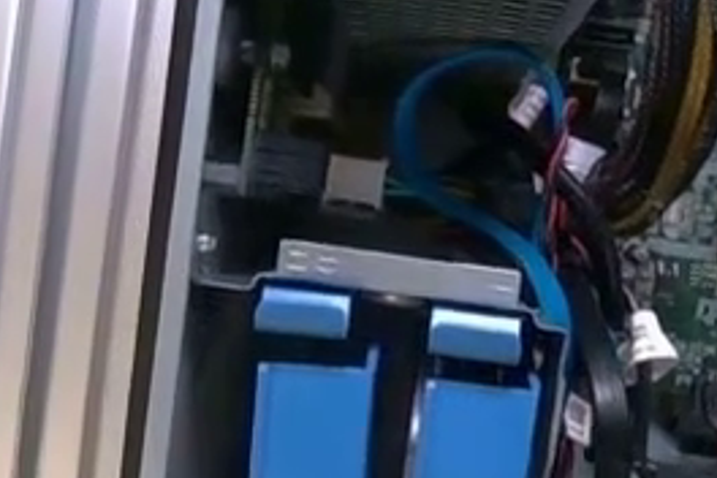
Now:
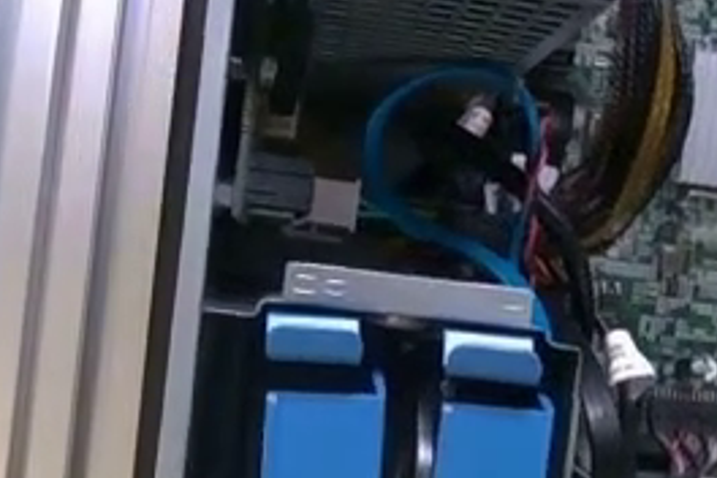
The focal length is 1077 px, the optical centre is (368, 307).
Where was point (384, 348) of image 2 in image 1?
[381, 324]
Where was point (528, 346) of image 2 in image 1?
[513, 326]
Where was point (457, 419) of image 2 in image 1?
[441, 396]
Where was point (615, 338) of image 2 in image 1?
[639, 318]
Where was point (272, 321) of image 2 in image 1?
[266, 295]
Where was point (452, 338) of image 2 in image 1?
[438, 316]
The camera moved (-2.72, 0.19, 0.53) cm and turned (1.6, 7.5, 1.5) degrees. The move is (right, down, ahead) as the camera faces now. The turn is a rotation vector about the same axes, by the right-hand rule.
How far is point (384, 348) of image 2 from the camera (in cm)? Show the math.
Same point in image 1: (381, 324)
Lens distortion: small
Corrected for the turn = (381, 324) rotated by (-1.6, -7.5, -1.5) degrees = (240, 356)
Disparity in x = 240 - 384 = -144 px
Pixels from centre = 240 - 368 = -128 px
Depth = (focal length × move right - pixels from centre × move ahead) / disparity = (1077 × (-2.72) - (-128) × 0.53) / (-144) = (-2929.44 - (-67.84)) / (-144) = -2861.6 / (-144) = 19.9 cm
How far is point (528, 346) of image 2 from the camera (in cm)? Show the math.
Same point in image 1: (513, 326)
Lens distortion: small
Corrected for the turn = (513, 326) rotated by (-1.6, -7.5, -1.5) degrees = (372, 354)
Disparity in x = 372 - 528 = -156 px
Pixels from centre = 372 - 368 = 4 px
Depth = (focal length × move right - pixels from centre × move ahead) / disparity = (1077 × (-2.72) - 4 × 0.53) / (-156) = (-2929.44 - 2.12) / (-156) = -2931.56 / (-156) = 18.8 cm
